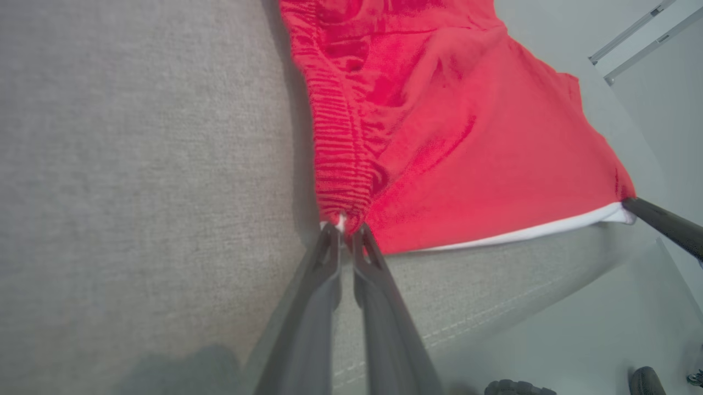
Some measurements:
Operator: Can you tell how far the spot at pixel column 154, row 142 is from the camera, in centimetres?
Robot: 10.3 centimetres.
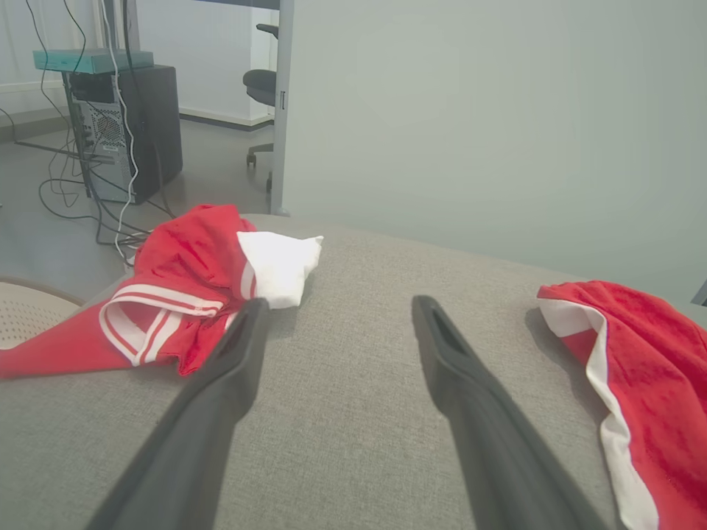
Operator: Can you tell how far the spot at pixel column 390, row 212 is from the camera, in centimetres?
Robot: 85.7 centimetres.
